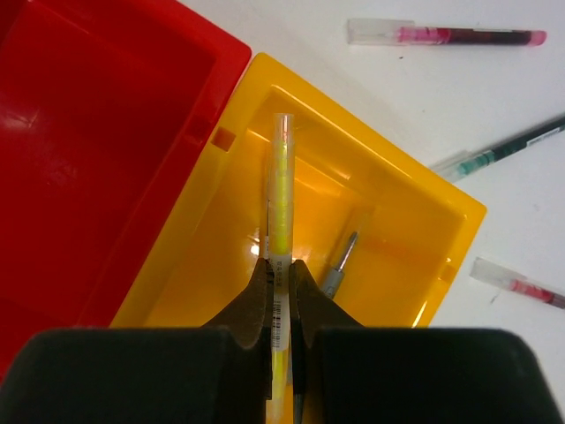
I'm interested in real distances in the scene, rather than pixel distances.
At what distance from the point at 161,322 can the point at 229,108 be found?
0.134 meters

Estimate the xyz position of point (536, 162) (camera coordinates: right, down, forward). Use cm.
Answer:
(18.2, -3.8, 25.0)

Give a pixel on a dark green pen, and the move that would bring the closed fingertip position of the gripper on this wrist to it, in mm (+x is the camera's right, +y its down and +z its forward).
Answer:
(503, 150), offset (152, -67, 89)

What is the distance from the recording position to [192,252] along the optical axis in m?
0.198

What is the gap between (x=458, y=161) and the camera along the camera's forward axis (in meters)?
0.234

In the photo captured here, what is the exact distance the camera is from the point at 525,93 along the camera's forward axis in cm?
24.4

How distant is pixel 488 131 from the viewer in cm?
23.9

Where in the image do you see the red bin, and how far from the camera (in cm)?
(98,132), 18.2 cm

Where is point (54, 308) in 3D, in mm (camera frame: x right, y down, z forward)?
(-125, 51, 184)

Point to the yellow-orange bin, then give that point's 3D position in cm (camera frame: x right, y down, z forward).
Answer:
[380, 169], at (4.0, -2.0, 15.0)

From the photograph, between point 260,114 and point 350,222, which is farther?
point 350,222

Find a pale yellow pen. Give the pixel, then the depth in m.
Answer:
(281, 185), 0.125 m

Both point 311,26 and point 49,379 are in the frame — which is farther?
point 311,26

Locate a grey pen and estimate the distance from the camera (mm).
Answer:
(334, 281), 213 mm

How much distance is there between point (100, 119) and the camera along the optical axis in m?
0.182

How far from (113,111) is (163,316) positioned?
116 millimetres

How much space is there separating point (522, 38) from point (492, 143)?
0.237 feet

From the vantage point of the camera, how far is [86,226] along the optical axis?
185 millimetres

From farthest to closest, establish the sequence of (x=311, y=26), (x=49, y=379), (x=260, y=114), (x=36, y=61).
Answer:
(x=311, y=26) > (x=36, y=61) > (x=260, y=114) > (x=49, y=379)

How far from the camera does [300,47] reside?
20.4 centimetres

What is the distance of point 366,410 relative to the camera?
0.030m

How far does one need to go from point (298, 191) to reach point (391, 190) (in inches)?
2.30
